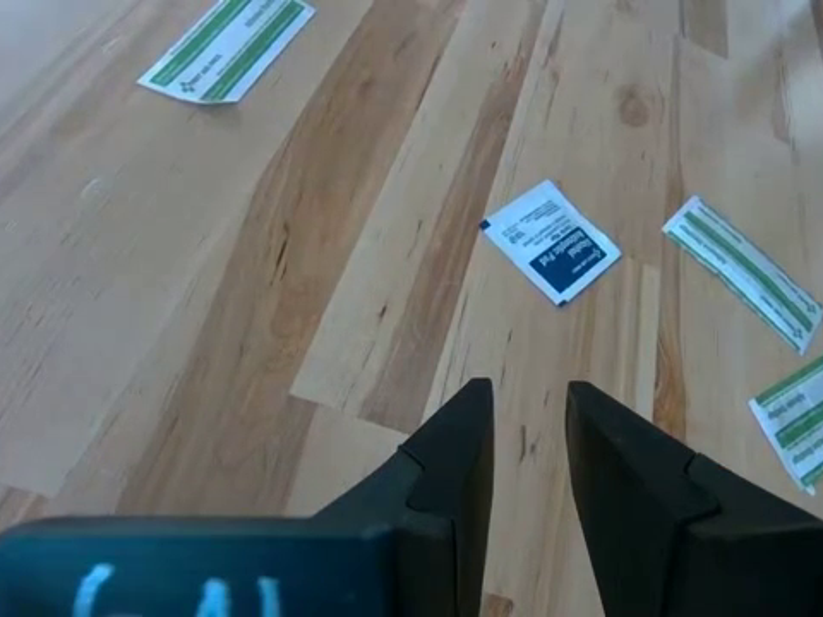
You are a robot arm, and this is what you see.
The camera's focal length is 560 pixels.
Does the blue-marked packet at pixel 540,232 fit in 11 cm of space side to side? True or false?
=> true
